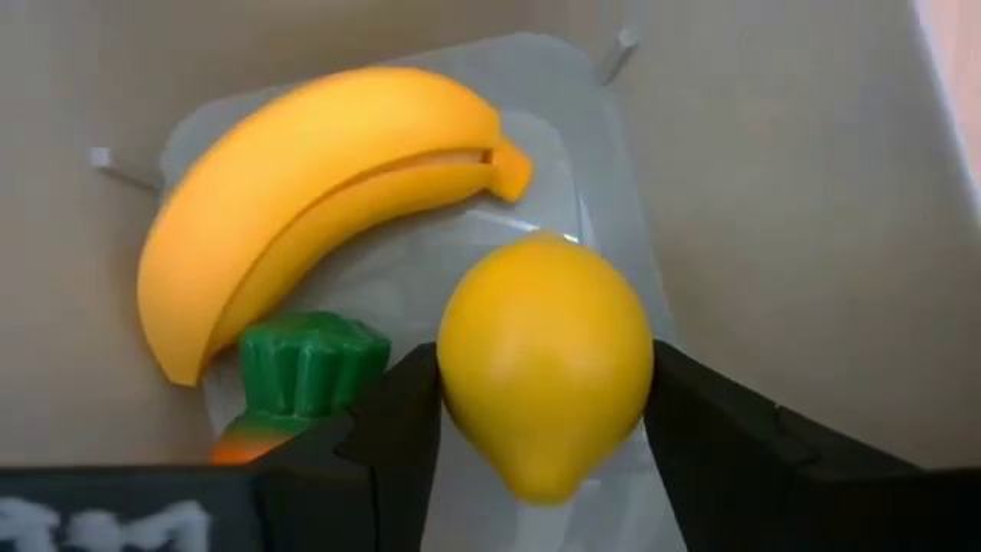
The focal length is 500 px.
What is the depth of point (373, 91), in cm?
10.0
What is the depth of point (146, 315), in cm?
10.1
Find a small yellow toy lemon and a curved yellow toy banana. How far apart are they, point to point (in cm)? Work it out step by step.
Small yellow toy lemon: pixel (546, 339), depth ≈ 8.2 cm
Curved yellow toy banana: pixel (376, 146), depth ≈ 10.1 cm
Offset in the image plane ≈ 4.9 cm
Depth offset = 10.1 - 8.2 = 1.9 cm
Total distance = √(offset in the image plane² + depth offset²) = √(4.9² + 1.9²) = 5.3 cm
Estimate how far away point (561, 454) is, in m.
0.081
